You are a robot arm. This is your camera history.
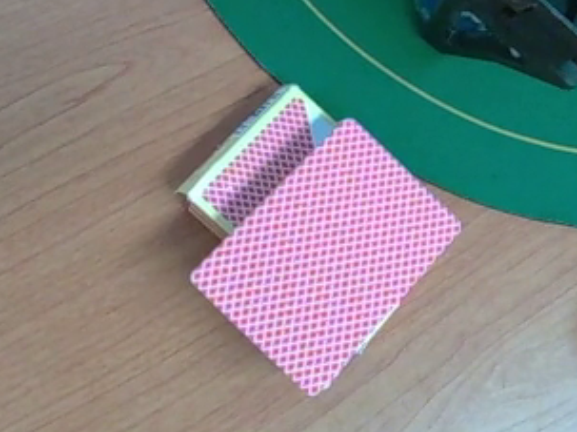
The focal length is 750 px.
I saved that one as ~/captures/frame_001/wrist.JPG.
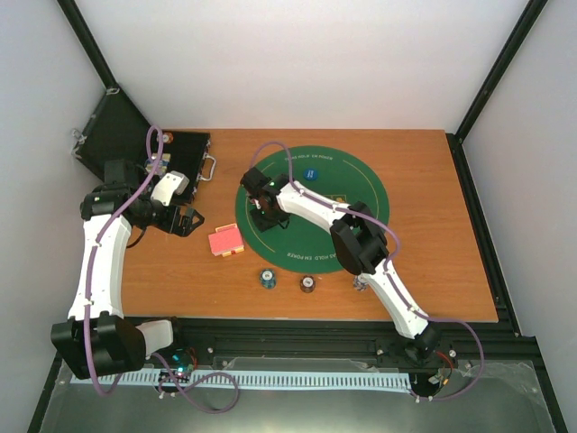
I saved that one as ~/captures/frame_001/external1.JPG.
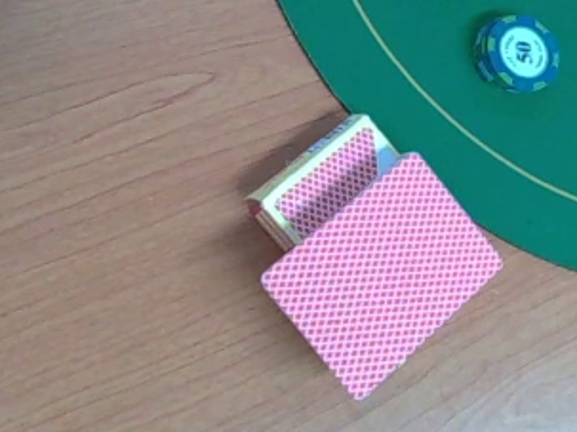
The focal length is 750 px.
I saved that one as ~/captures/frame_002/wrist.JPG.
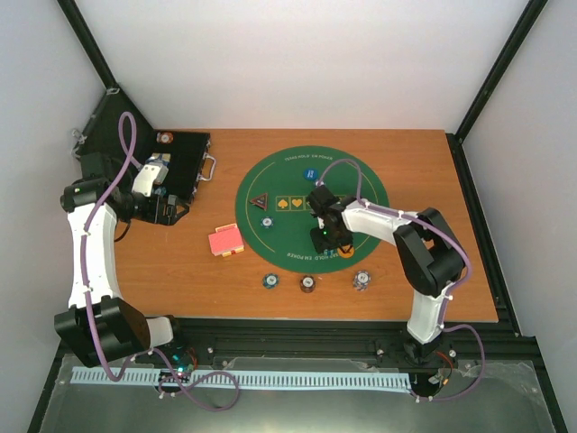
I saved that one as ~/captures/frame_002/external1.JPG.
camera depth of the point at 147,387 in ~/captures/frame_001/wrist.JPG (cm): 29.5
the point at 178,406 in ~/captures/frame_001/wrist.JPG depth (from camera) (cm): 29.6
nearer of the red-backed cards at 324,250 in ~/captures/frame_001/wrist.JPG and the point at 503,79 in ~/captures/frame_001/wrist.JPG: red-backed cards at 324,250 in ~/captures/frame_001/wrist.JPG
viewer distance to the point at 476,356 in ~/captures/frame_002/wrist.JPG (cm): 34.6
